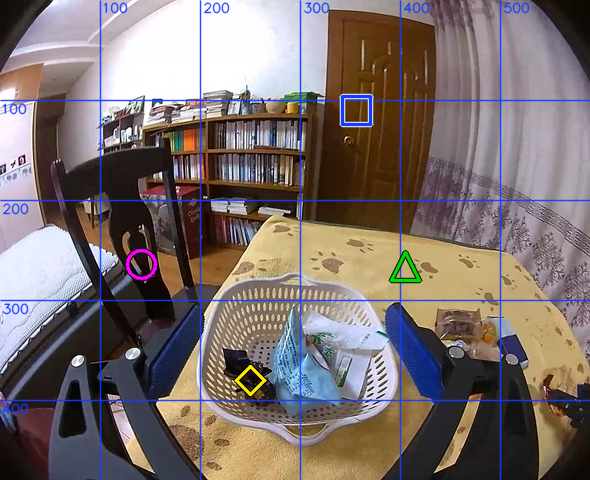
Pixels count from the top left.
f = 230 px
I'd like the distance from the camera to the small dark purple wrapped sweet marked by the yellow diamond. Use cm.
14.8
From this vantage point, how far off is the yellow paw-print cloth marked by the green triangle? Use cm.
42.9
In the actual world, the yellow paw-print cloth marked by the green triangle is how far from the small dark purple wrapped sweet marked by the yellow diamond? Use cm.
39.2
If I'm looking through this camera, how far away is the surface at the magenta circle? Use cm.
56.8
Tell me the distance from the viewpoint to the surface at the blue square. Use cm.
142.4
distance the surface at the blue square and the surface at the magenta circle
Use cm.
163.1
